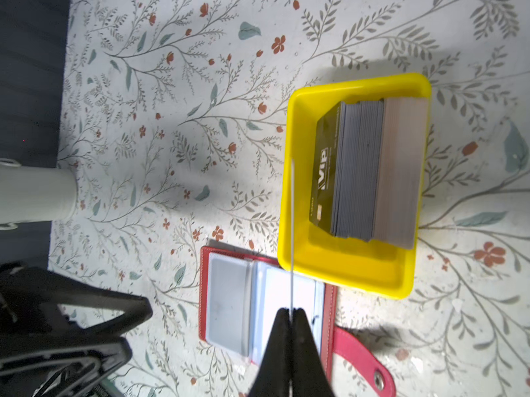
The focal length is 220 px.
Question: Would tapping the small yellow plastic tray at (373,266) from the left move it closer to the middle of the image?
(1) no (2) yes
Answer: 1

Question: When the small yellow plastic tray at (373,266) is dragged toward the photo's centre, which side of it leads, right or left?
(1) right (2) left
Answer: 2

